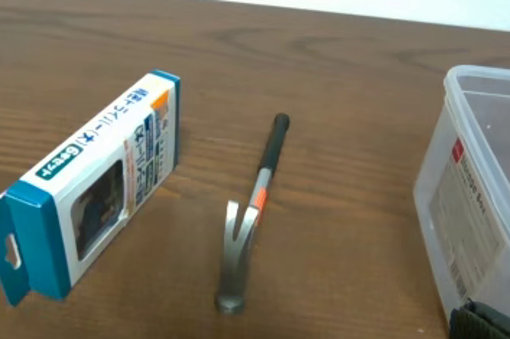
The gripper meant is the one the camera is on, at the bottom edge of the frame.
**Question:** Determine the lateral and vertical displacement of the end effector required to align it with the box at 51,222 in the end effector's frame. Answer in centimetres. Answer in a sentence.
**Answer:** The gripper should go 7.9 cm to the left and 5.2 cm down.

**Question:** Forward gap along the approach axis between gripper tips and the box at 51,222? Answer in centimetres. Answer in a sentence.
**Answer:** The box at 51,222 is 11.8 cm ahead.

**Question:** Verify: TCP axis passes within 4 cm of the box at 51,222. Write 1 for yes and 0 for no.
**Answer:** 0

